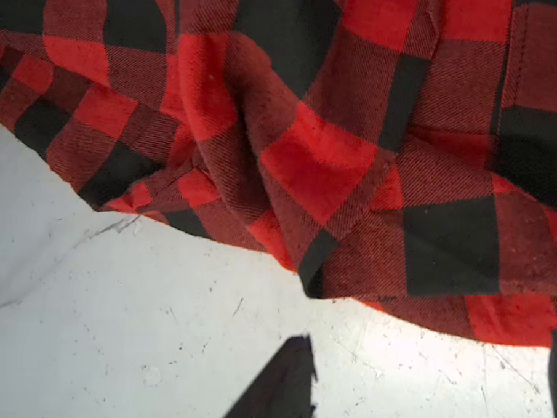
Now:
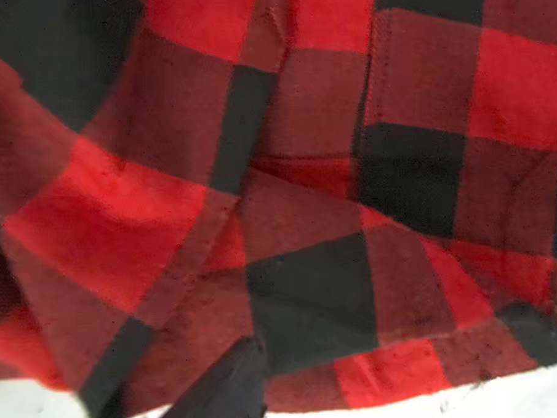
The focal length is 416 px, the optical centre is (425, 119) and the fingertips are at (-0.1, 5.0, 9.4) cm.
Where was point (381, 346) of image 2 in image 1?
[501, 292]
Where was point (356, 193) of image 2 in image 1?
[491, 164]
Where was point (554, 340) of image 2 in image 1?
out of view
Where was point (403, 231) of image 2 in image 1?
[528, 199]
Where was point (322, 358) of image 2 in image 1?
[455, 291]
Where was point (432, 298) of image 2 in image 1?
[548, 260]
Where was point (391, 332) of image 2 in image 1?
[509, 281]
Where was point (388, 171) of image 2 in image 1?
[522, 147]
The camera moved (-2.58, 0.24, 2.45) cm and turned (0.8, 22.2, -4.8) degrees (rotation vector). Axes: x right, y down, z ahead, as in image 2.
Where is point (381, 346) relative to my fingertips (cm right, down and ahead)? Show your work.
Same point in image 1: (501, 292)
Lens distortion: small
Without the rotation = (501, 292) rotated by (-0.8, -22.2, 4.8) degrees = (322, 300)
Shift in x = 322 - 381 = -59 px
Pixels from centre = 322 - 425 = -103 px
Depth = (focal length × move right - pixels from centre × move ahead) / shift = (416 × (-2.58) - (-103) × 2.45) / (-59) = (-1073.28 - (-252.35)) / (-59) = -820.93 / (-59) = 13.9 cm
Right of the camera ≈ -1.5 cm
Down from the camera ≈ 7.1 cm
From the fingertips = (right, down, depth) - fingertips = (-1.5, 7.1, 13.9) - (-0.1, 5.0, 9.4) = (-1.4, 2.1, 4.5) cm
Would the fingertips close on that exact spot? no
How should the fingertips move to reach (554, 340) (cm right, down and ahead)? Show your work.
Same point in image 1: out of view, so can't triangulate
Depth by eye ≈ 15.2 cm
Right of the camera ≈ 4.7 cm
Down from the camera ≈ 7.6 cm
From the fingertips = (right, down, depth) - fingertips = (4.7, 7.6, 15.2) - (-0.1, 5.0, 9.4) = (4.8, 2.6, 5.8) cm
Would the fingertips close on that exact spot? no
